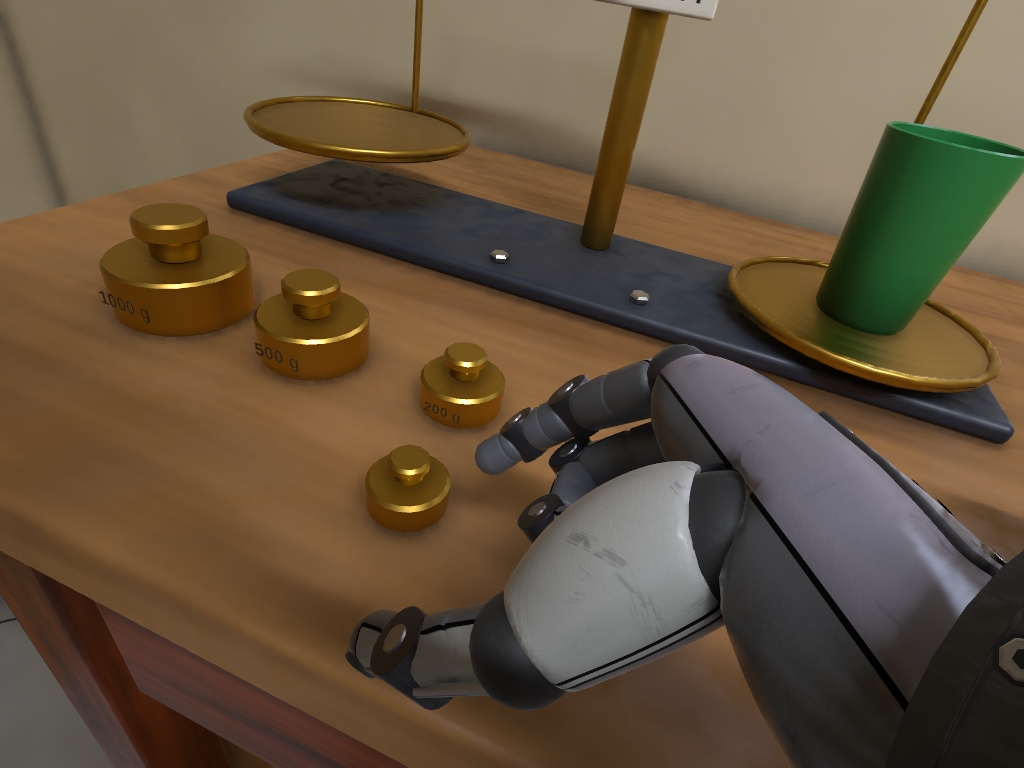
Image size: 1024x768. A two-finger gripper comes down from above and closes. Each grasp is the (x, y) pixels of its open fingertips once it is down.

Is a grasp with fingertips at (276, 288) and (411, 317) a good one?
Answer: No

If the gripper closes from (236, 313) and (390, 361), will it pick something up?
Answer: Yes

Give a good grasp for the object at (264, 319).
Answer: [[231, 341], [390, 334]]

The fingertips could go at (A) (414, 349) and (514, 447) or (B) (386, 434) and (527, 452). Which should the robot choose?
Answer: A

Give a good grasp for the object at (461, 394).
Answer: [[398, 389], [525, 403]]

